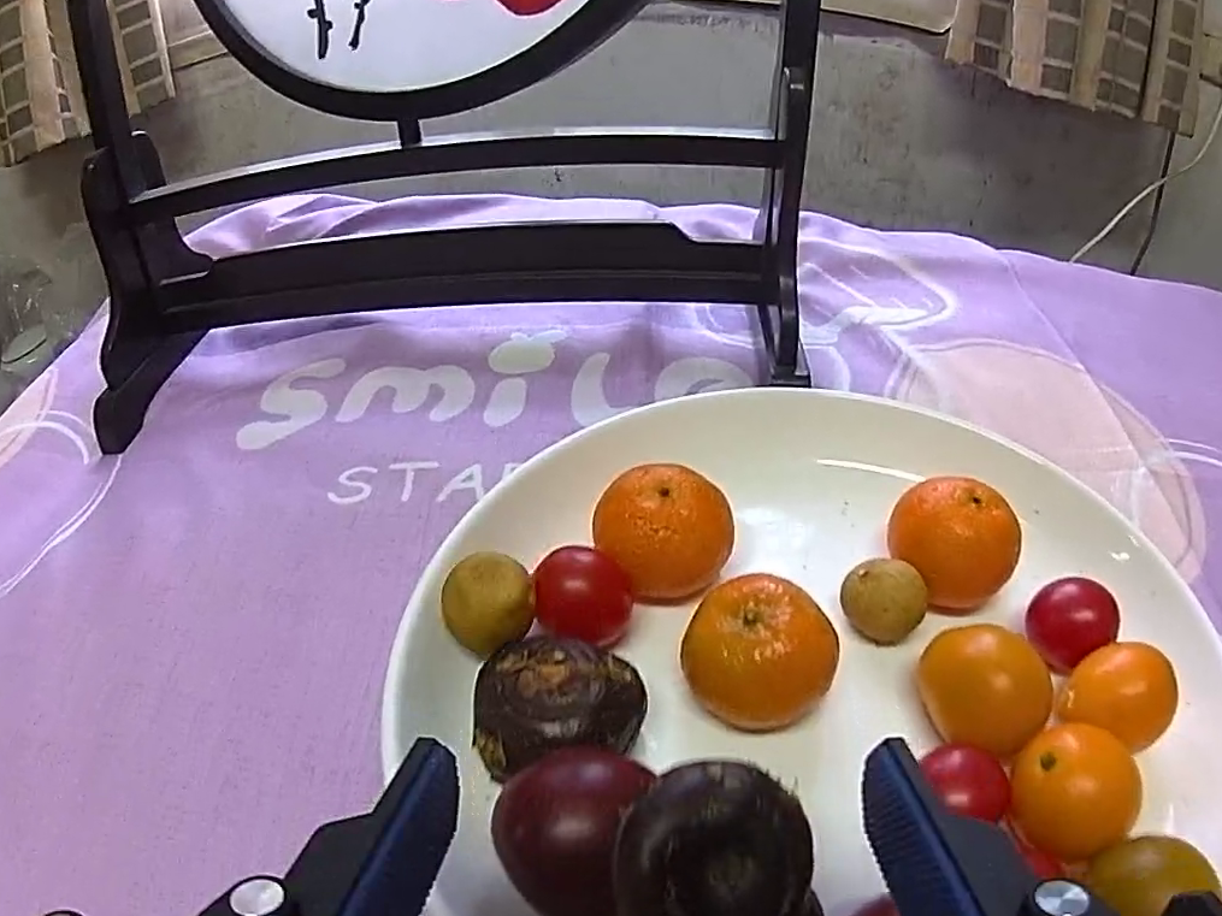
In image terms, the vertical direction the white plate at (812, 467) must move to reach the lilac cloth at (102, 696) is down.
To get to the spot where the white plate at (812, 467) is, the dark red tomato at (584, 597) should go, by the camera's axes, 8 centimetres to the right, 5 centimetres up and 6 centimetres forward.
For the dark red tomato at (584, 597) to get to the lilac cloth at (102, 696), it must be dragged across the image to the left.
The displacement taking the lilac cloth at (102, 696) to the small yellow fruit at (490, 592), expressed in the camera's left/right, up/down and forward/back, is 15 centimetres to the right, 4 centimetres up and 0 centimetres back.
